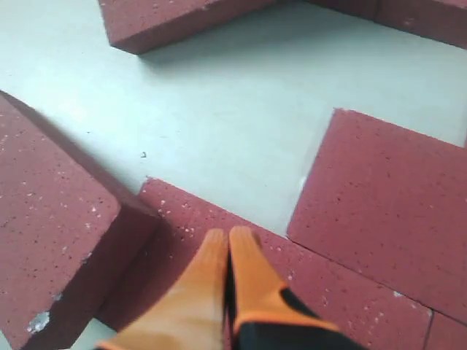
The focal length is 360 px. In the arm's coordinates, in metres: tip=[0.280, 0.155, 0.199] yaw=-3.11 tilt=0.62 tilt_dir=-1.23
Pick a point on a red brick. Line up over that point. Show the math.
Red brick: pixel (383, 320)
Going straight down, the gripper lands at: (273, 248)
Gap right in the image ~ 0.077 m
Gap up in the image ~ -0.047 m
Image right, in the arm's axes = (cos(yaw), sin(yaw)) = (cos(-3.11), sin(-3.11)) = (-1.000, -0.032)
Image up, in the arm's axes = (-sin(yaw), cos(yaw)) = (0.032, -1.000)
Move = gap right * image right + gap up * image up = 0.077 * (-1.000, -0.032) + (-0.047) * (0.032, -1.000) = (-0.079, 0.045) m
New position = tip + move = (0.280, 0.155) + (-0.079, 0.045) = (0.201, 0.200) m
Length of the move = sqrt((-0.079)**2 + 0.045**2) = 0.091 m
Lined up before the move (within 0.02 m)? 0.091 >= 0.02, so no
